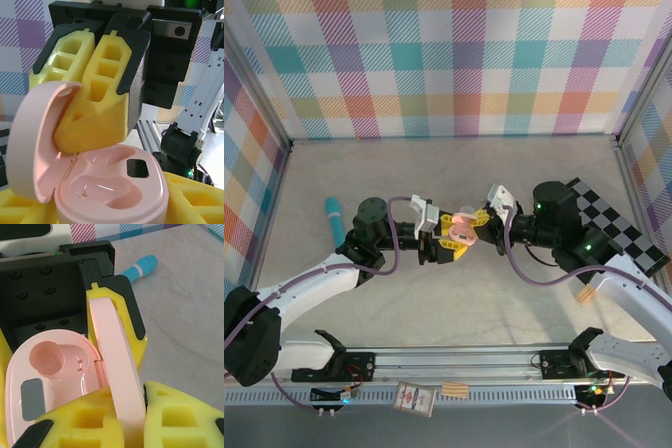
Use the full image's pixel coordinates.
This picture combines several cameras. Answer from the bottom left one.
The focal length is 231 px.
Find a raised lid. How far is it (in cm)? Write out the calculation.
Pixel: (114, 354)
Edges: (102, 298), (138, 434)
Size in the image = √((138 − 102)² + (434 − 298)²) = 141 px
Real size ≈ 4.4 cm
Distance = focal length × real size ÷ size in the image = 231 × 4.4 ÷ 141 = 7.2 cm
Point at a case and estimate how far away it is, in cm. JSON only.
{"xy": [116, 372], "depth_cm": 6.6}
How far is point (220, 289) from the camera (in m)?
0.580
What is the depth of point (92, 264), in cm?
13.4
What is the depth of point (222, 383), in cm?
40.8
